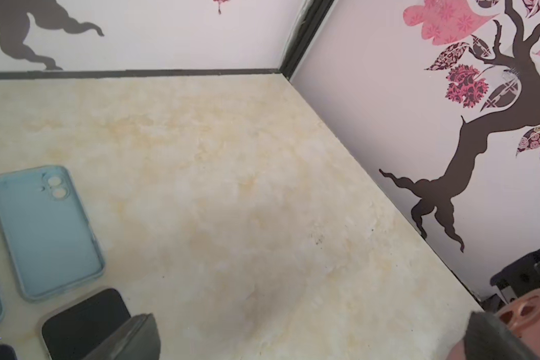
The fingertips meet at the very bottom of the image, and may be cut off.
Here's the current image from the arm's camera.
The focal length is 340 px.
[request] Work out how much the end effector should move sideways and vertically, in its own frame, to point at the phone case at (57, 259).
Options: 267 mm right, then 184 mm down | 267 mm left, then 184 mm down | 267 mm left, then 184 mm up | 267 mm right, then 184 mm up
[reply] 267 mm left, then 184 mm down
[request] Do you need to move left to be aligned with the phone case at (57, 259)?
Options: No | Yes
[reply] Yes
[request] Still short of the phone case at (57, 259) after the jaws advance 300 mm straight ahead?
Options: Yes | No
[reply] No
